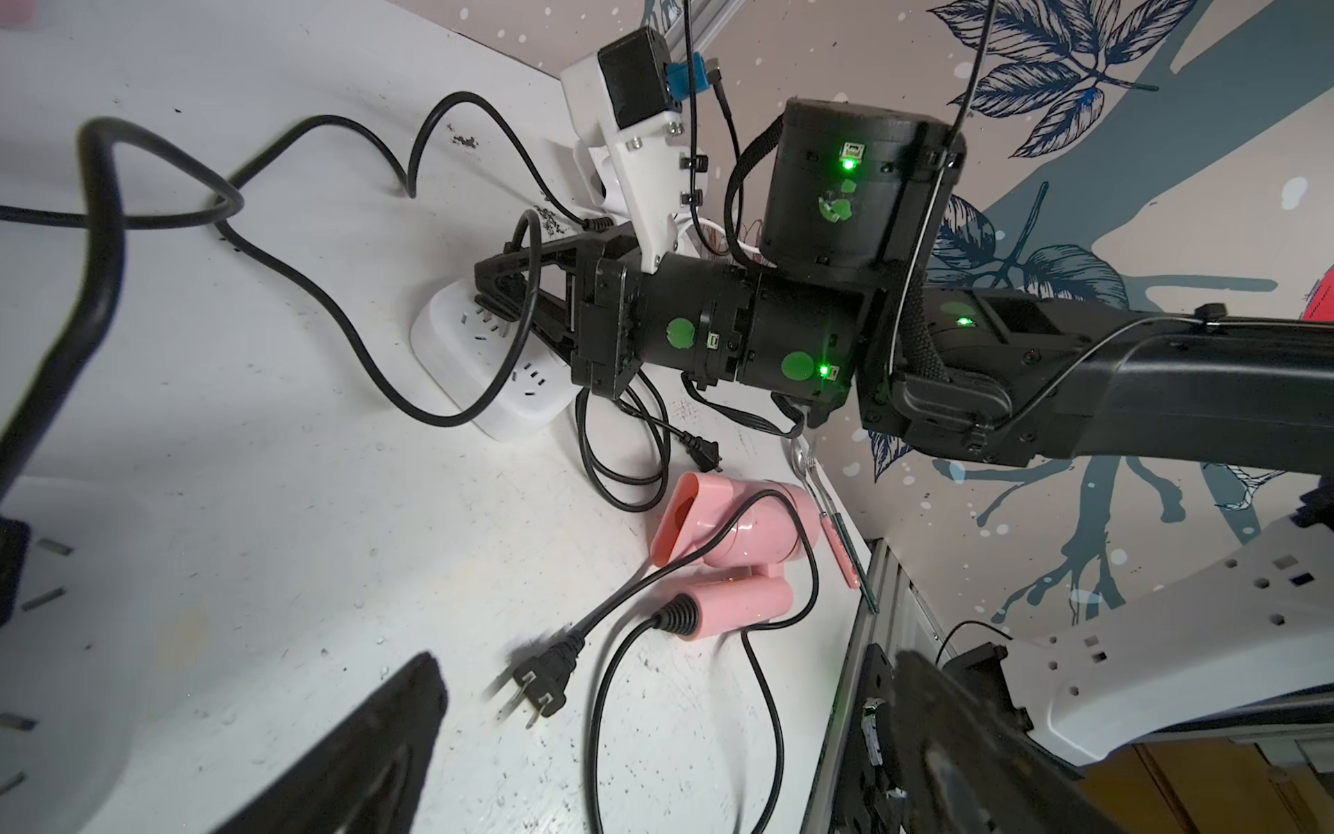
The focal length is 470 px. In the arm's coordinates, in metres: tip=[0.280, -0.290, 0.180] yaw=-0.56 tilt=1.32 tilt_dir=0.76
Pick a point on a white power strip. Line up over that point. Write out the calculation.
White power strip: at (460, 337)
Going straight down, the gripper lands at: (368, 769)
Gap right in the picture ≈ -0.038 m (measured in the arm's xy plane; from this camera angle, the point appears right of the landing spot)
Gap up in the picture ≈ 0.181 m
Picture right, in the arm's axes = (cos(yaw), sin(yaw)) = (cos(-0.56), sin(-0.56)) = (0.847, -0.531)
Picture up, in the arm's axes = (-sin(yaw), cos(yaw)) = (0.531, 0.847)
Move = gap right × picture right + gap up × picture up = -0.038 × (0.847, -0.531) + 0.181 × (0.531, 0.847) = (0.064, 0.173) m
New position = tip + move = (0.280, -0.290) + (0.064, 0.173) = (0.344, -0.117) m
Length of the move = √(0.064² + 0.173²) = 0.184 m
Lined up already (within 0.02 m)? 0.184 ≥ 0.02, so no
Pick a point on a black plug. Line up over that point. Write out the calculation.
Black plug: at (701, 450)
Going straight down, the gripper lands at: (368, 769)
Gap right in the picture ≈ 0.185 m
Gap up in the picture ≈ 0.236 m
Picture right, in the arm's axes = (cos(yaw), sin(yaw)) = (cos(-0.56), sin(-0.56)) = (0.847, -0.531)
Picture up, in the arm's axes = (-sin(yaw), cos(yaw)) = (0.531, 0.847)
Move = gap right × picture right + gap up × picture up = 0.185 × (0.847, -0.531) + 0.236 × (0.531, 0.847) = (0.282, 0.102) m
New position = tip + move = (0.280, -0.290) + (0.282, 0.102) = (0.562, -0.188) m
Length of the move = √(0.282² + 0.102²) = 0.300 m
Lined up already (within 0.02 m)? 0.300 ≥ 0.02, so no
